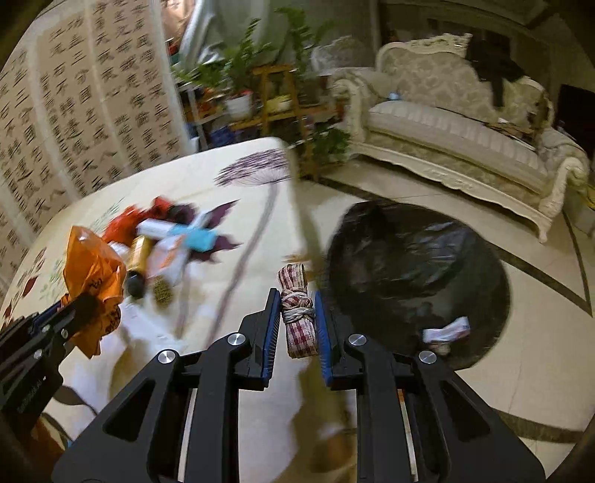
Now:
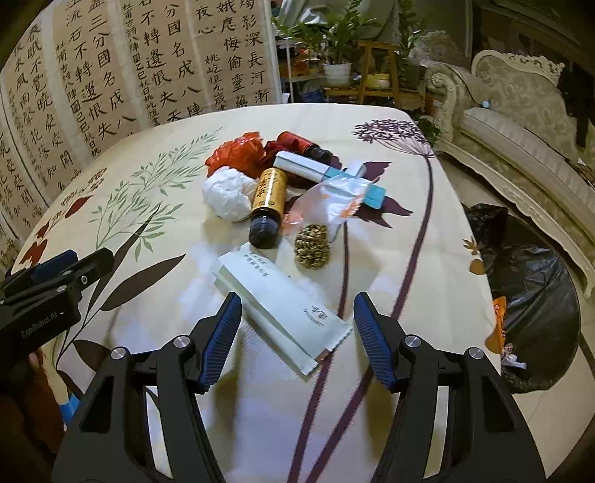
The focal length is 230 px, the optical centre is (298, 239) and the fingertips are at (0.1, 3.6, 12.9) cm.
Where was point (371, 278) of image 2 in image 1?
[197, 308]
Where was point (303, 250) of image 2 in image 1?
[153, 295]
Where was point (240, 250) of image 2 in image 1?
[123, 303]
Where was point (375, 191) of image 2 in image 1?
[206, 235]
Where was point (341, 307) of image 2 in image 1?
[177, 332]
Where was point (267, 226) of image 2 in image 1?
[134, 282]
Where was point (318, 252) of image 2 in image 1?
[162, 294]
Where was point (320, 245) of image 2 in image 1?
[162, 290]
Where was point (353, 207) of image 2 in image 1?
[171, 258]
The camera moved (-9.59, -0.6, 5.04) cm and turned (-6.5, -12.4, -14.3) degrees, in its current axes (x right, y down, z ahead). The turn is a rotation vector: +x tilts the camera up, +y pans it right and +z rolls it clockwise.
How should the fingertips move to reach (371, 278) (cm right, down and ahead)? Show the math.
Match in image 1: (197, 308)
Lens distortion: too large to triangulate
Depth by eye ~ 13.6 cm
Right of the camera ~ 4.5 cm
Down from the camera ~ 2.4 cm
From the fingertips = (right, down, depth) - fingertips = (4.5, 2.4, 13.6) - (0.1, 3.6, 12.9) = (4.4, -1.2, 0.7) cm
Between the fingers? maybe
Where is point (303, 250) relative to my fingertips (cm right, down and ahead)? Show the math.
Match in image 1: (153, 295)
Lens distortion: too large to triangulate
Depth by eye ~ 14.4 cm
Right of the camera = (x - centre x) * depth / focal length = (303 - 298) * 14.4 / 230 = 0.3 cm
Down from the camera = (y - centre y) * depth / focal length = (250 - 239) * 14.4 / 230 = 0.7 cm
From the fingertips = (right, down, depth) - fingertips = (0.3, 0.7, 14.4) - (0.1, 3.6, 12.9) = (0.2, -2.9, 1.5) cm
Between the fingers? no
